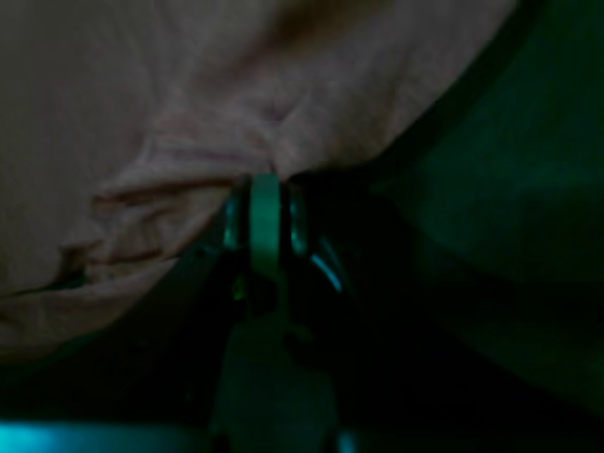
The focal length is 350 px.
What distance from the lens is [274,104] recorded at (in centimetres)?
12.8

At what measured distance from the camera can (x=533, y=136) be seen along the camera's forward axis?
0.099m

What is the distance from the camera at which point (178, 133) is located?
5.59 inches

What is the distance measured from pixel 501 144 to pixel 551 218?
0.025 m

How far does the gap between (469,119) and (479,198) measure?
0.93 inches

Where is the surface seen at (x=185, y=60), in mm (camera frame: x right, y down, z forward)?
(-49, -70, 141)

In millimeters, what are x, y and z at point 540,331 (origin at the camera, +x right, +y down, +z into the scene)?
(72, 32, 110)

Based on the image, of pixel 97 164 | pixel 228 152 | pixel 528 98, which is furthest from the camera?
pixel 97 164

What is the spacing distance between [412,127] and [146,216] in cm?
12.2

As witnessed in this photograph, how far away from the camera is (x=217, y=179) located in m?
0.138

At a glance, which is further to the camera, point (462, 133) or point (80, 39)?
point (80, 39)

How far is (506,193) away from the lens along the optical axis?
0.346ft

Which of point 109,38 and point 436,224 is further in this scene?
point 109,38

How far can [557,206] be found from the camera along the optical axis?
101 mm

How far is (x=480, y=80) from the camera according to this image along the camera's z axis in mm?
101

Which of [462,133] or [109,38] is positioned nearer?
[462,133]

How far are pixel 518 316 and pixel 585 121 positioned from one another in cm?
5.8

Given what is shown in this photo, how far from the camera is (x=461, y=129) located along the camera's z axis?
4.19 inches

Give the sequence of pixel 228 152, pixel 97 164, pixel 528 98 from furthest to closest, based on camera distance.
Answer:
pixel 97 164
pixel 228 152
pixel 528 98

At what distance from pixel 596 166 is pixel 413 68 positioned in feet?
0.178

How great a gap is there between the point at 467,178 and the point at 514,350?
0.183 feet

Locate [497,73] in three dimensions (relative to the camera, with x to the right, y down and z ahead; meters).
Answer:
(0.054, -0.042, 0.099)

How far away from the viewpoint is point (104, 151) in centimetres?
18.3
